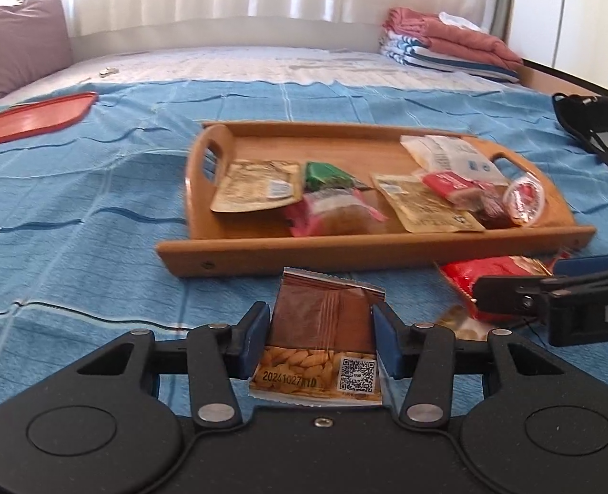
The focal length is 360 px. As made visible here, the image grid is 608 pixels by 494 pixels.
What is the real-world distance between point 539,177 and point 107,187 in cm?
44.5

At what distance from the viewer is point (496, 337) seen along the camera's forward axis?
0.090m

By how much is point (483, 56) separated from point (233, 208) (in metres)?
1.435

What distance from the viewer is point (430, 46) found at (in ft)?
3.807

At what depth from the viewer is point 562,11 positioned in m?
0.899

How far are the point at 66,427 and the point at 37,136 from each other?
0.582 meters

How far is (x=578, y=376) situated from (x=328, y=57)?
54.23 inches

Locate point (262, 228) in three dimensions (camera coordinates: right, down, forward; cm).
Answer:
(-3.1, -1.4, 26.1)

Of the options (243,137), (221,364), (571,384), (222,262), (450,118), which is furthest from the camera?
(450,118)

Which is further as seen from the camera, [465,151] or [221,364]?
[465,151]

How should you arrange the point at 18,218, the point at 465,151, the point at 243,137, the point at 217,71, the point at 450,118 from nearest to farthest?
1. the point at 18,218
2. the point at 465,151
3. the point at 243,137
4. the point at 450,118
5. the point at 217,71

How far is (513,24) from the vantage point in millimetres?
1240

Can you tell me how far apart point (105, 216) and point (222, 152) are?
5.58 inches

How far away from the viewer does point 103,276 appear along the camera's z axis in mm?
208

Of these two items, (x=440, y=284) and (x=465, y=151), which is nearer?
(x=440, y=284)

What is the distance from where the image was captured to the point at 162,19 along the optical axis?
128.1cm

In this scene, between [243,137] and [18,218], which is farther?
[243,137]

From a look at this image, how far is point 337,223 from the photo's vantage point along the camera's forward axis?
0.247m

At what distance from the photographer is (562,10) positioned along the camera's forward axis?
0.902 metres

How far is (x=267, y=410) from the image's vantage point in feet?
0.214

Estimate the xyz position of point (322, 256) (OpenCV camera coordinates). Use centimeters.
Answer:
(1.2, 0.6, 22.5)

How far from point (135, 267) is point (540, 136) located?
0.696 meters

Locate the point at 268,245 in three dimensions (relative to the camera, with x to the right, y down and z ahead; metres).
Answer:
(-0.022, -0.001, 0.216)
